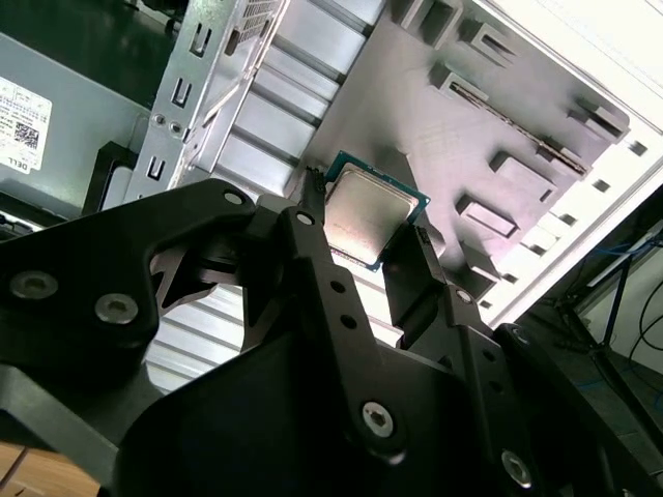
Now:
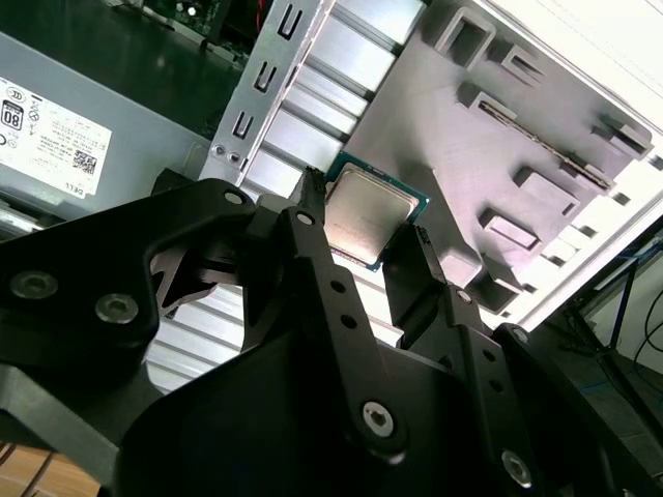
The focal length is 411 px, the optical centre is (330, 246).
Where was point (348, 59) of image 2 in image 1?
[316, 39]
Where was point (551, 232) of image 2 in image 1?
[530, 219]
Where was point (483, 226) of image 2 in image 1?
[459, 212]
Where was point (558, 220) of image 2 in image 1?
[536, 206]
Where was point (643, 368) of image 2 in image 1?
[639, 366]
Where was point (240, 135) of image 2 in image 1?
[180, 103]
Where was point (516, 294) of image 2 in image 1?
[493, 282]
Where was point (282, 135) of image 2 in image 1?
[253, 119]
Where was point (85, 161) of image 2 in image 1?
[27, 133]
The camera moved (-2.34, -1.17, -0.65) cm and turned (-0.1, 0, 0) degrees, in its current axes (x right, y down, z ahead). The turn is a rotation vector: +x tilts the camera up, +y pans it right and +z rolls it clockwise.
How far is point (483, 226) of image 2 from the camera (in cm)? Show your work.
Match in image 1: (459, 212)
Lens distortion: small
Without the rotation = (459, 212) rotated by (0.1, 0, 0) degrees = (459, 211)
Disparity in x = 459 - 483 = -24 px
Pixels from centre = 459 - 330 = 129 px
Depth = (focal length * move right - pixels from centre * move ahead) / disparity = (411 * (-2.34) - 129 * (-0.65)) / (-24) = (-961.74 - (-83.85)) / (-24) = -877.89 / (-24) = 36.6 cm
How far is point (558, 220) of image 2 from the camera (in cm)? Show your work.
Match in image 1: (536, 206)
Lens distortion: small
Without the rotation = (536, 206) rotated by (0.1, 0, 0) degrees = (536, 205)
Disparity in x = 536 - 558 = -22 px
Pixels from centre = 536 - 330 = 206 px
Depth = (focal length * move right - pixels from centre * move ahead) / disparity = (411 * (-2.34) - 206 * (-0.65)) / (-22) = (-961.74 - (-133.9)) / (-22) = -827.84 / (-22) = 37.6 cm
